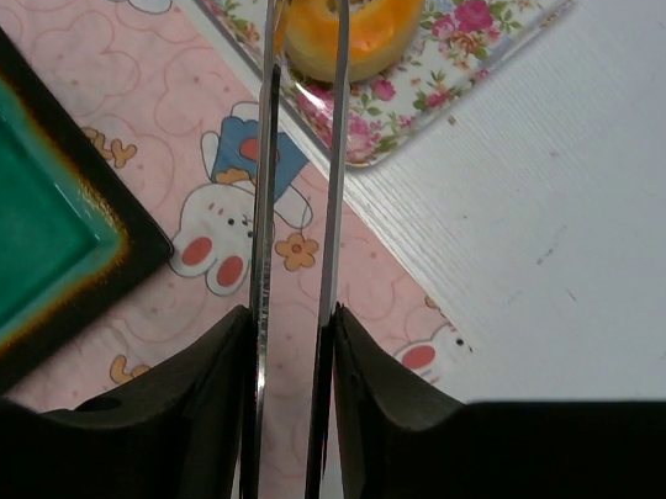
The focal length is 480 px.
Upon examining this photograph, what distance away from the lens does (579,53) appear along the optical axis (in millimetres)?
339

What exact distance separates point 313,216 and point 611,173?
0.673 ft

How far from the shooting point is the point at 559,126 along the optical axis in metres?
0.337

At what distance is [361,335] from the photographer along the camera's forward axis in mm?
117

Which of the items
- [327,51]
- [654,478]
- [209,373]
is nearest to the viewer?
[654,478]

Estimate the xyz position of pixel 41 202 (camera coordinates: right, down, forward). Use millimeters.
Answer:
(-196, -32, 316)

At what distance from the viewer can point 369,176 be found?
1.088ft

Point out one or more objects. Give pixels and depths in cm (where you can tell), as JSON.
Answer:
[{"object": "white desk", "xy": [571, 234], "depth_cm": 33.5}, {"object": "ring-shaped bread", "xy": [385, 17]}, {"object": "flowered tray", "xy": [460, 54], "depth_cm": 33.3}, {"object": "pink cartoon placemat", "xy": [227, 99], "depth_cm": 32.9}]

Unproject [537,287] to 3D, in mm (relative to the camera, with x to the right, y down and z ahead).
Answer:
(139, 26, 333)

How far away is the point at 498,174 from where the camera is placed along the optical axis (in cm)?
33.5

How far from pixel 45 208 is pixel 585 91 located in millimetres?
375

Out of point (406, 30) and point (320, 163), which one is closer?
point (406, 30)

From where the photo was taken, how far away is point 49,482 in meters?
0.040

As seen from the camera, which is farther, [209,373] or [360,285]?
[360,285]

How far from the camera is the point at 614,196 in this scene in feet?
1.105

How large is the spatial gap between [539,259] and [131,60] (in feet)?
1.021

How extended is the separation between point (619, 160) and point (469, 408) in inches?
14.31

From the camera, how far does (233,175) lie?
0.327m
